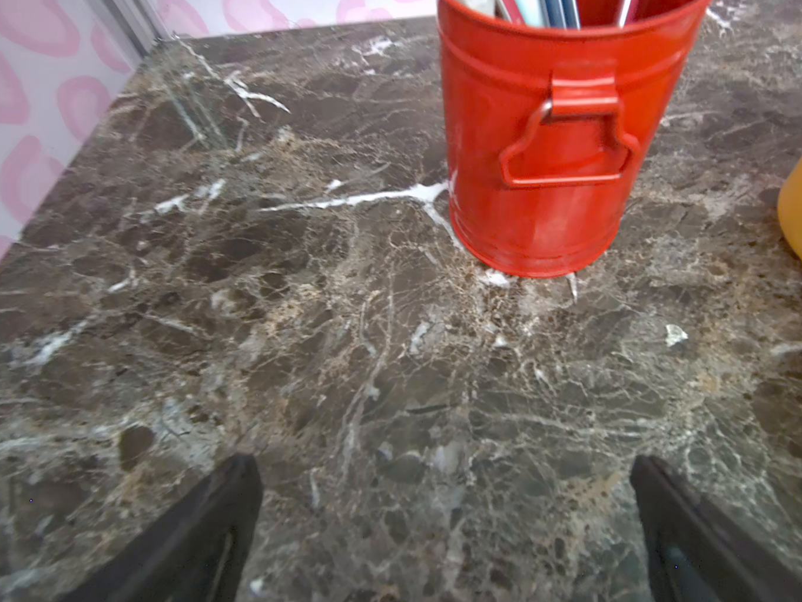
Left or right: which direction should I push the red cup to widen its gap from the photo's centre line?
right
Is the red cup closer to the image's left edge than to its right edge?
no
